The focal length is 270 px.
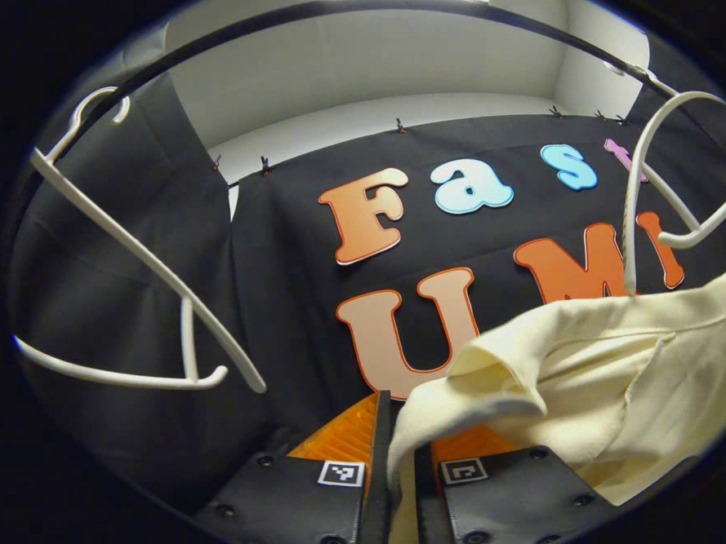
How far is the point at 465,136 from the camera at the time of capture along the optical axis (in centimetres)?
74.5

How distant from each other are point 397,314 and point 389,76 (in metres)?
1.710

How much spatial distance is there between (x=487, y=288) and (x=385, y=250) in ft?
0.900

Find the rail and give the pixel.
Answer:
[363, 2]

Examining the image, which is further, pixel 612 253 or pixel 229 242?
pixel 229 242

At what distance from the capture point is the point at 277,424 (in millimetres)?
559

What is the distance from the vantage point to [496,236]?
59.0cm

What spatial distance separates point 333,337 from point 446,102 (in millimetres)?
1716

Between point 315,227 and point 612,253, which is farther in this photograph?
point 315,227

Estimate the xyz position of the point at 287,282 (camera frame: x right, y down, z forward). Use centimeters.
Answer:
(-21.2, 3.3, 70.6)

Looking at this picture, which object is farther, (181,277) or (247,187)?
(247,187)

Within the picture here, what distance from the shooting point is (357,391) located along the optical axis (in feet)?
1.756

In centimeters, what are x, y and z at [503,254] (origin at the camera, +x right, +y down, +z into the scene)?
(33.6, -4.7, 56.2)

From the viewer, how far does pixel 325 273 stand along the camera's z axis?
68.0cm

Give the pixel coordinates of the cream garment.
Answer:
[631, 364]

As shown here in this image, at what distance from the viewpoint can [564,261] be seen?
0.491 m

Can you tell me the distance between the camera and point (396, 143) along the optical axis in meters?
0.833

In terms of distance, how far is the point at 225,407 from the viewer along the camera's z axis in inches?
18.50

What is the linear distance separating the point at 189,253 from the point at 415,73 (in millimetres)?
1775
